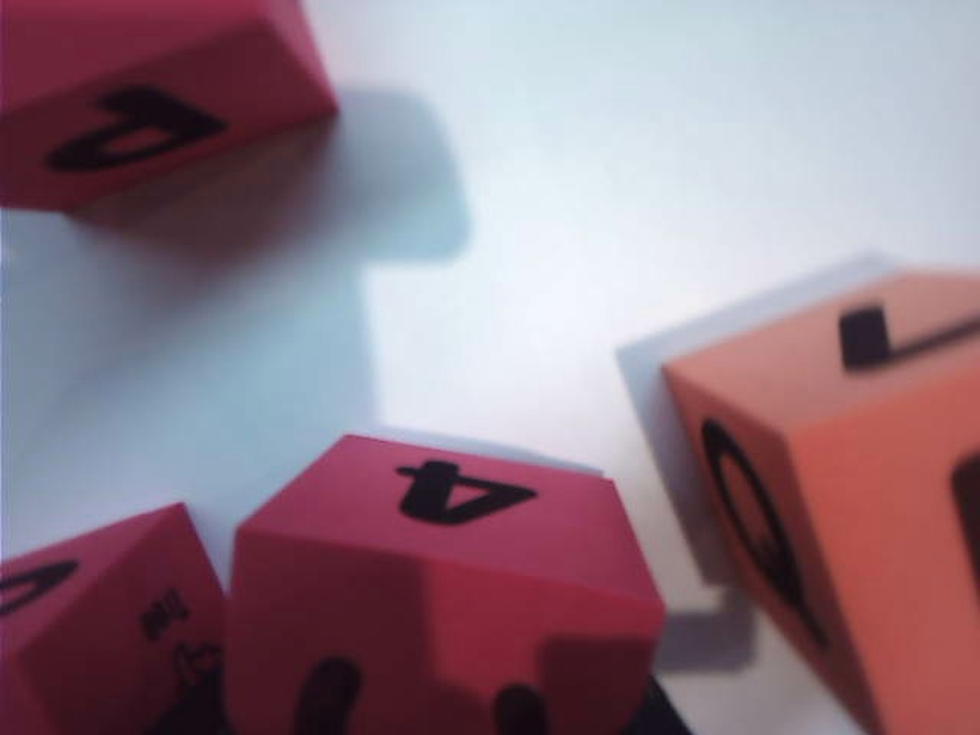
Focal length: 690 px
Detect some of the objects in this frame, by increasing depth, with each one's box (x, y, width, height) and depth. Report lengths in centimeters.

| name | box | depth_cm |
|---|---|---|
| red cube | [0, 0, 334, 210] | 7.3 |
| orange cube | [665, 273, 315, 462] | 7.8 |
| red cube | [227, 436, 438, 299] | 7.8 |
| red cube | [0, 505, 224, 230] | 9.3 |

